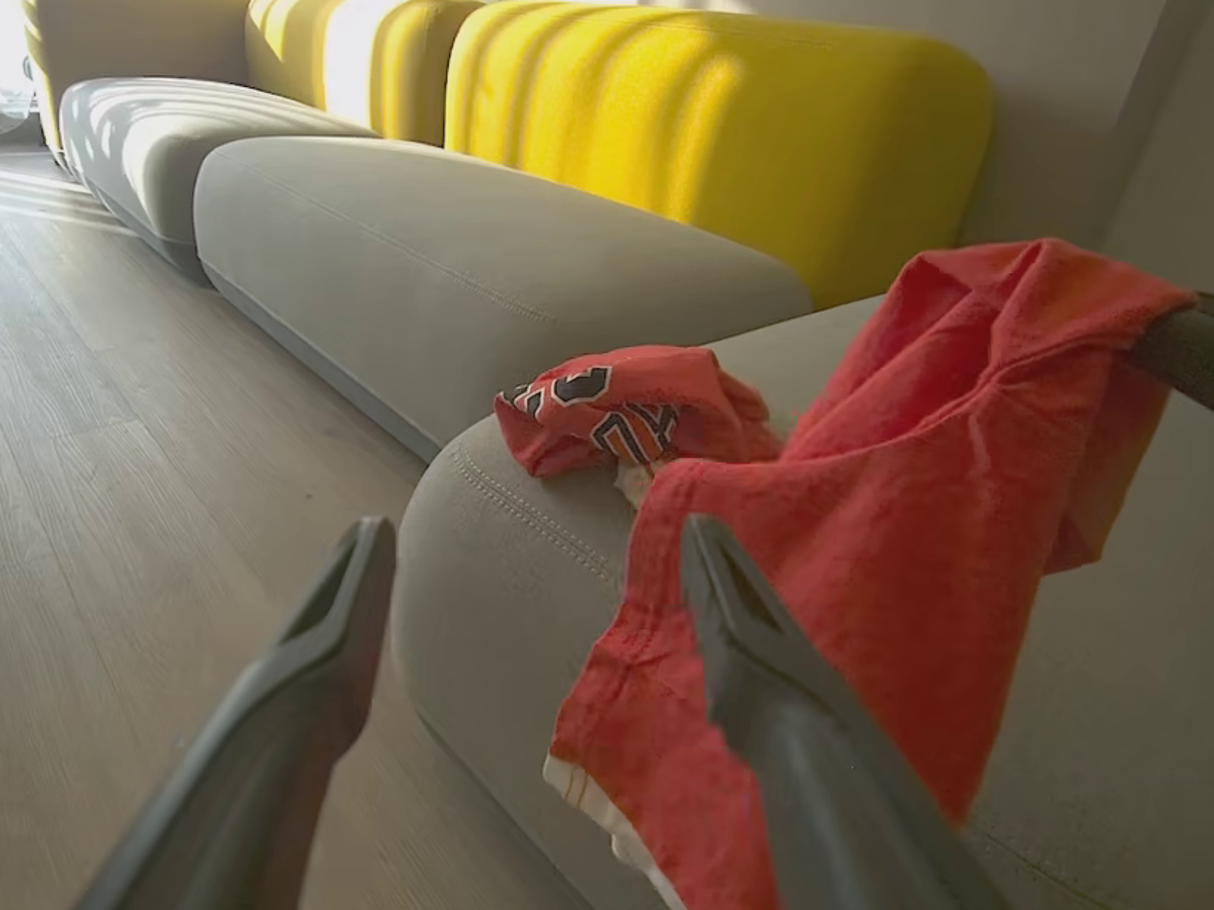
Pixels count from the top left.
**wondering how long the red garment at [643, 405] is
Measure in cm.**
17.1 cm

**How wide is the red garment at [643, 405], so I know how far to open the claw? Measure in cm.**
7.2 cm

